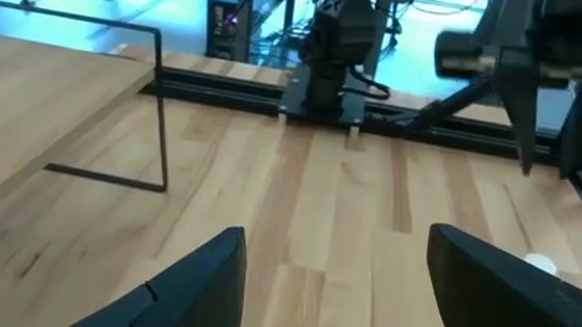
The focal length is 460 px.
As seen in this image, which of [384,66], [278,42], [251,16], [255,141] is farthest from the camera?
[384,66]

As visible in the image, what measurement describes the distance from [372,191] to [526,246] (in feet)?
0.595

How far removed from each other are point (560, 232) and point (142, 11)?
137.66 inches

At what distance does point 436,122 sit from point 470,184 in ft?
0.402

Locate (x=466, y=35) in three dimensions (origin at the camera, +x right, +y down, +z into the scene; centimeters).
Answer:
(13.2, -9.6, 33.9)

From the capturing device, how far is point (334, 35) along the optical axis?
1.955 ft

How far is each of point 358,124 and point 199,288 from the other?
1.965ft

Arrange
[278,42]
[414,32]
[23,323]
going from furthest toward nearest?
[414,32] > [278,42] > [23,323]

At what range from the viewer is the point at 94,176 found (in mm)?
514

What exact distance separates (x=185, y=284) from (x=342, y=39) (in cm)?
55.9

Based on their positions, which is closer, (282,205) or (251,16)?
(282,205)

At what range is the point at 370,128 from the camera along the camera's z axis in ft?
2.227

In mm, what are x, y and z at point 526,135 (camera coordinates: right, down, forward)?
(170, -20, 325)

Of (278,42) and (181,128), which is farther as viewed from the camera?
(278,42)

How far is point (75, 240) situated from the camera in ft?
1.405

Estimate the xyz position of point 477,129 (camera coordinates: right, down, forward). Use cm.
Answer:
(28.8, -5.2, 69.6)

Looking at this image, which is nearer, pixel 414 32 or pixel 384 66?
pixel 384 66

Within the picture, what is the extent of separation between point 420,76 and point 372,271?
2.798 metres

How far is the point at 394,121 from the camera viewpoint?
2.226 feet

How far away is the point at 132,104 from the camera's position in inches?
26.44

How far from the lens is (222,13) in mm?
2622

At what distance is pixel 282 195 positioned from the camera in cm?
52.6

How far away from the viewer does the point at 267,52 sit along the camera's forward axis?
2.807m
